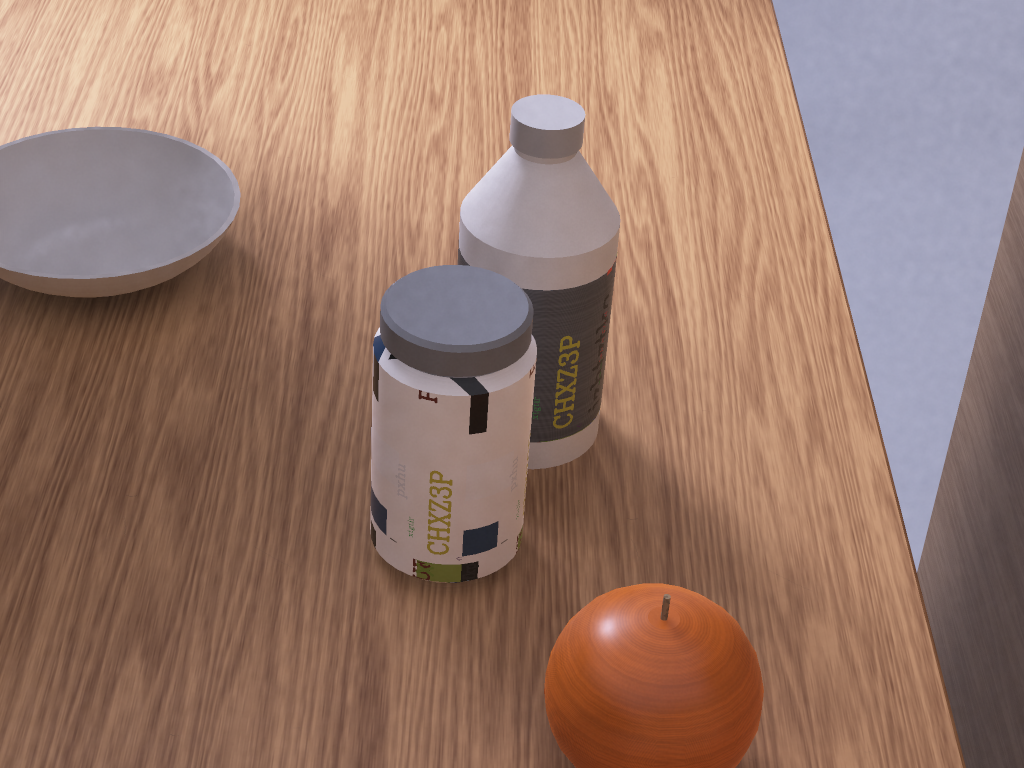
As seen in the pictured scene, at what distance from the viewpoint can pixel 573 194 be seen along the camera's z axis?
2.479 feet

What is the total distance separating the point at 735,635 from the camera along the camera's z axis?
65.1 cm

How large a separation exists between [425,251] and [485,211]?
0.20 m

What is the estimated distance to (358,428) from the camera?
836 millimetres

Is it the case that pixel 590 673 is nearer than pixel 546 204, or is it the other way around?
pixel 590 673

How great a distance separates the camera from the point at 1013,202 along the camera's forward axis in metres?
1.48

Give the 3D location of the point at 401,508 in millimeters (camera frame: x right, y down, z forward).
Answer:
(-43, 49, 733)

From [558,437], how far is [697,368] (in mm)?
106

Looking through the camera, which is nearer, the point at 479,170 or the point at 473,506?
the point at 473,506

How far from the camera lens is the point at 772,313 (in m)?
0.93

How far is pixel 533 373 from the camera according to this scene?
716mm

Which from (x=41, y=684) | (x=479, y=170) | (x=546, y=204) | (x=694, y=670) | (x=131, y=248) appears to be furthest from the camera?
(x=479, y=170)

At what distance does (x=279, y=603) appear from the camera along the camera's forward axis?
0.74 meters

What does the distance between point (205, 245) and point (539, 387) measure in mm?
197

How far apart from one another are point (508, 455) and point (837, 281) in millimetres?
299

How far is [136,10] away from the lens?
1.16 metres

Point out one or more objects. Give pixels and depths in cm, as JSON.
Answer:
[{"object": "bottle", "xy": [555, 261], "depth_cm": 75.5}]

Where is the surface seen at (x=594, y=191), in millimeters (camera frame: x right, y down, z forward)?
(34, -79, 765)
